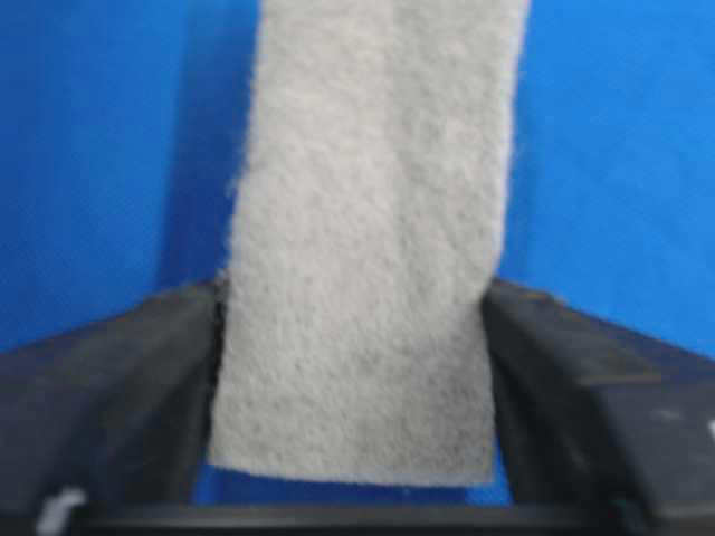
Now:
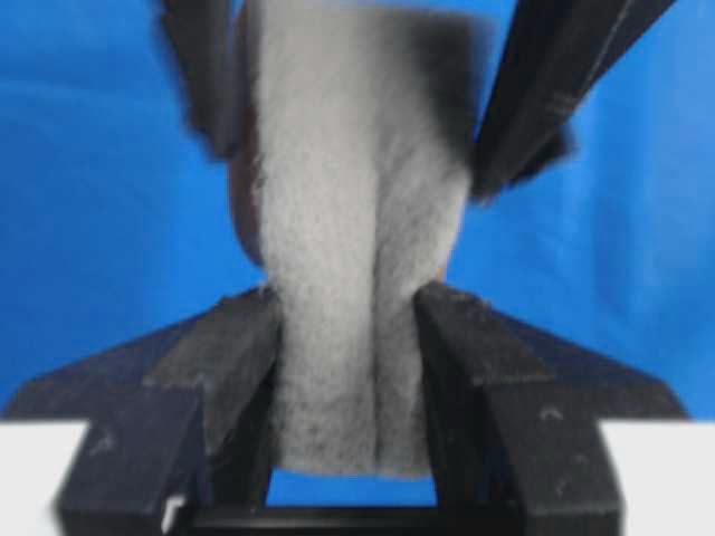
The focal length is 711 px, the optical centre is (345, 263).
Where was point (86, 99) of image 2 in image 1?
out of view
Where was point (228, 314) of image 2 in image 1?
on the gripper
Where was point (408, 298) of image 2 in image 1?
moved
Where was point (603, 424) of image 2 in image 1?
on the gripper
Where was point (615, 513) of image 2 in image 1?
on the gripper
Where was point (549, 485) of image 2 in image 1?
on the gripper
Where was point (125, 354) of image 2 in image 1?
on the gripper
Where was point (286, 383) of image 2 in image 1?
moved
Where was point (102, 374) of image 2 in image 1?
on the gripper
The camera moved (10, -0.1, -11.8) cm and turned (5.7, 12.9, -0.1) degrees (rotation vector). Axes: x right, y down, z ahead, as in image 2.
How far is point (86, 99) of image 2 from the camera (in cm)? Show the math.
In image 1: out of view, so can't triangulate
Depth by eye ≈ 27.5 cm
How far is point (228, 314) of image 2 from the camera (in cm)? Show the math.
In image 1: it moves with the camera, so can't triangulate
Depth by eye ≈ 12.6 cm
